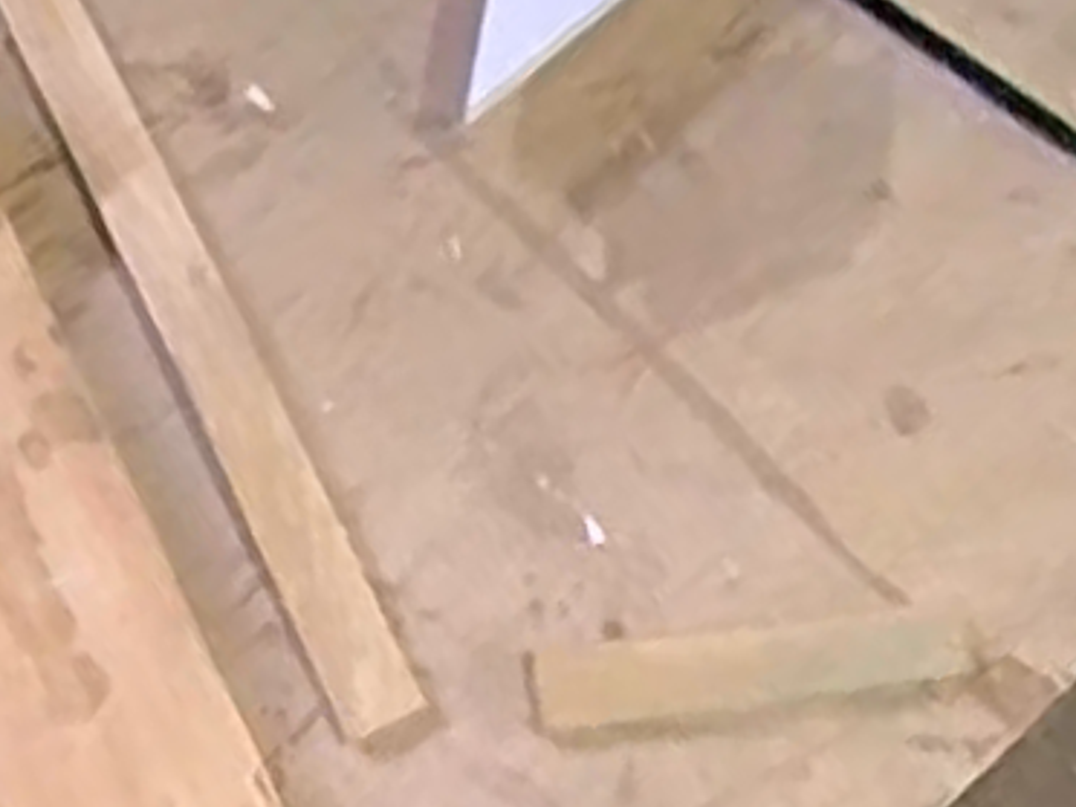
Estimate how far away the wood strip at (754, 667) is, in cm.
55.5
